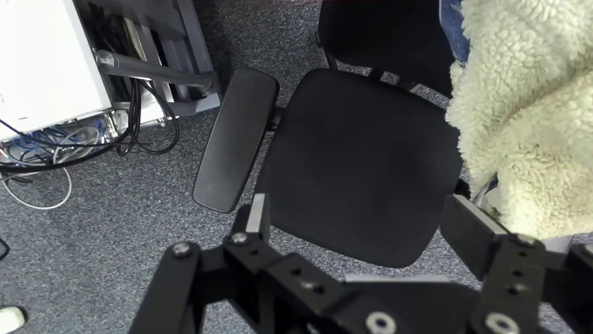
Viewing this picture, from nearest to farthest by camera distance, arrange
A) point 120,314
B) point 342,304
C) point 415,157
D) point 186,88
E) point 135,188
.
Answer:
1. point 342,304
2. point 415,157
3. point 186,88
4. point 135,188
5. point 120,314

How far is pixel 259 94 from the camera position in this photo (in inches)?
19.39

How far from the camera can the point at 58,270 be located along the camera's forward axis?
142.7 cm

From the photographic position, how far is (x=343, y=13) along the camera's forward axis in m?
0.427

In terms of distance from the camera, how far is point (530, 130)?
229mm

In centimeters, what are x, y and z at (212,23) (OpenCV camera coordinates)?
(-29.0, -52.7, 116.8)

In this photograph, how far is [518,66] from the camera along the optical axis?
208mm

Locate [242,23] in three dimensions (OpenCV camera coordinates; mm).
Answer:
(-182, -524, 1162)

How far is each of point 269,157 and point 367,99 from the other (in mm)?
269

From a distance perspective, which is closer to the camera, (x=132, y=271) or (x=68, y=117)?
(x=68, y=117)

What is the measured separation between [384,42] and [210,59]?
82.2 centimetres

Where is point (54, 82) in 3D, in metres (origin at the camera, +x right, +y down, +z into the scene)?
(-0.358, -0.127, 0.480)

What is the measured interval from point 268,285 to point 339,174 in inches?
27.08

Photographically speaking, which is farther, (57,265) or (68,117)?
(57,265)

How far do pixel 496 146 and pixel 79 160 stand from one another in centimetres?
74.9

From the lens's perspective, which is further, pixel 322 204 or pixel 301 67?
pixel 301 67

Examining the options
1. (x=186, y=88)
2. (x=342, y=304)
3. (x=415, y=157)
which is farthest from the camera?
(x=186, y=88)

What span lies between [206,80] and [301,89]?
17.71 inches

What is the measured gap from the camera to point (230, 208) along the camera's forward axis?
53.0 cm

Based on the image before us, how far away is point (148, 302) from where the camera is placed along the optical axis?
8.6cm

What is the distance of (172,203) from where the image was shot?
1.325 meters

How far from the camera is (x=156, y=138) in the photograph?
1257 millimetres

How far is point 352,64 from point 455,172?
0.372 meters
